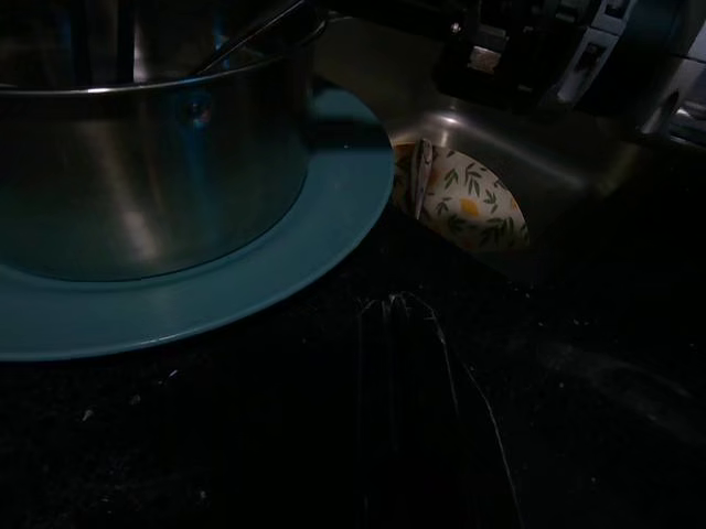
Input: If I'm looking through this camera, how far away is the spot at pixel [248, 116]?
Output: about 14.5 centimetres
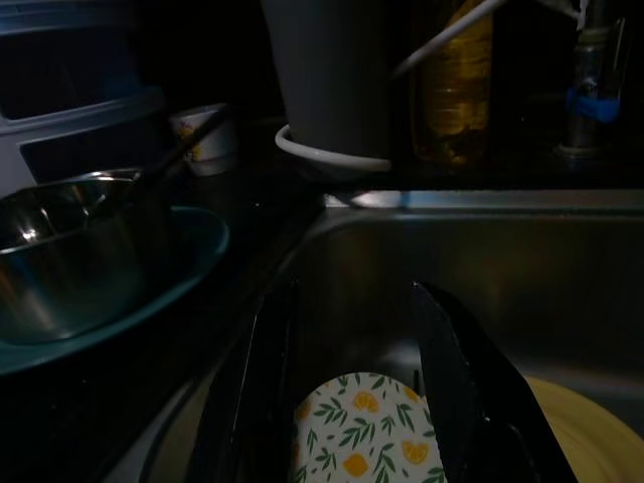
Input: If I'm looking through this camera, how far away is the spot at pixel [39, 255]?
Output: about 21.0 centimetres
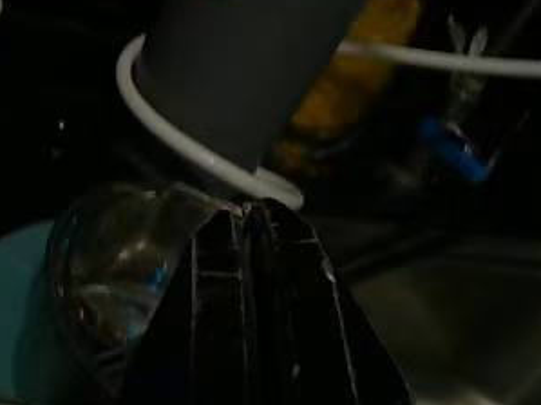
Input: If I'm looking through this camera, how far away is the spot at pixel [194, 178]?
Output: about 47.8 centimetres
